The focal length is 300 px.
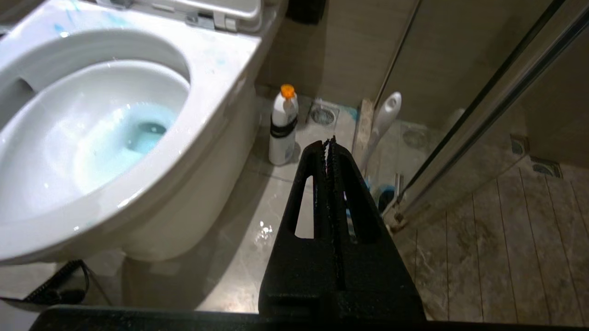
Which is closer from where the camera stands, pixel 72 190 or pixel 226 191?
pixel 72 190

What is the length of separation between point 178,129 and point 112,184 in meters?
0.110

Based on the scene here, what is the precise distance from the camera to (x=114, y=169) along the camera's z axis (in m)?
0.563

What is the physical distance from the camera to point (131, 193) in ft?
1.167

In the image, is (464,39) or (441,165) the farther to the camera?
(464,39)

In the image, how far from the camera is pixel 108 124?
593mm

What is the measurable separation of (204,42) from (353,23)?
45.8cm

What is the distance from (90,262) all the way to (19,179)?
0.313 metres

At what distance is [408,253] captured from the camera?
2.476 ft

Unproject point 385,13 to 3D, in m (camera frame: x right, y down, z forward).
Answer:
(0.233, -0.395, 0.761)

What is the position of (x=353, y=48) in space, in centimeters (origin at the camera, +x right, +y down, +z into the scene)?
(16.8, -34.5, 86.2)

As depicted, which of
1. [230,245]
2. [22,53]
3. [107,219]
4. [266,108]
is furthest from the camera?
[266,108]

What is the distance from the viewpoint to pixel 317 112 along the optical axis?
3.331 feet

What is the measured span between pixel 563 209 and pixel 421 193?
830mm

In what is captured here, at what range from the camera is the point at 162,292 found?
66.3 centimetres

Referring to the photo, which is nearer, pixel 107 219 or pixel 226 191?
pixel 107 219

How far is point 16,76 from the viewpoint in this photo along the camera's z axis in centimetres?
46.7

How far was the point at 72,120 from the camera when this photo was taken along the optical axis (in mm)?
549

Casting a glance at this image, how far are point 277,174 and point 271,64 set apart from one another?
0.375 metres

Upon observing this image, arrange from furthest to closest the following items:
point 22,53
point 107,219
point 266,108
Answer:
point 266,108
point 22,53
point 107,219

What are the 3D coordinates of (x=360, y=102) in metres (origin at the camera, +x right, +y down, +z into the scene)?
(0.224, -0.220, 1.014)

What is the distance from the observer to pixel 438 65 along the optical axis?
81.1 centimetres

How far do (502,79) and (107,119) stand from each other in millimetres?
652
